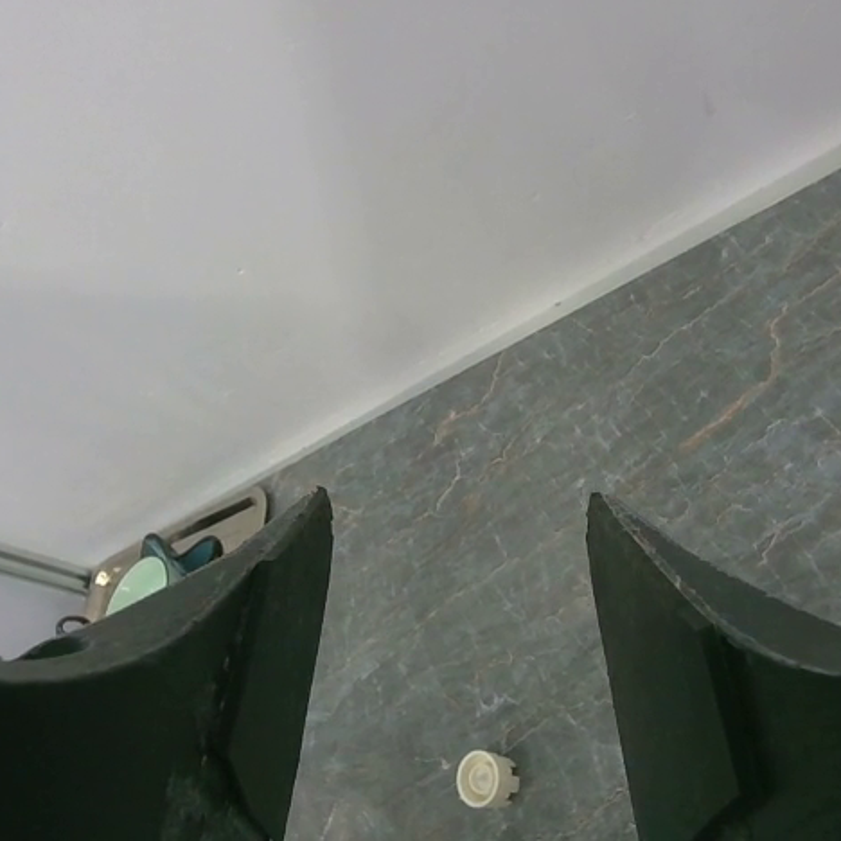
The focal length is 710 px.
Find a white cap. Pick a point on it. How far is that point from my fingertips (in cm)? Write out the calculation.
Where the fingertips would meet: at (460, 509), depth ≈ 14.9 cm
White cap: at (486, 782), depth ≈ 44.0 cm
Forward = object depth - fingertip depth = 44.0 - 14.9 = 29.1 cm
Right of the fingertips ≈ 1.3 cm
Down from the fingertips ≈ 21.3 cm
Total distance = √(forward² + right² + down²) = √(29.1² + 1.3² + 21.3²) = 36.1 cm
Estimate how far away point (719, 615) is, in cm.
8.3
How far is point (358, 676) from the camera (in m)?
0.573
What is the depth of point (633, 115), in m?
0.501
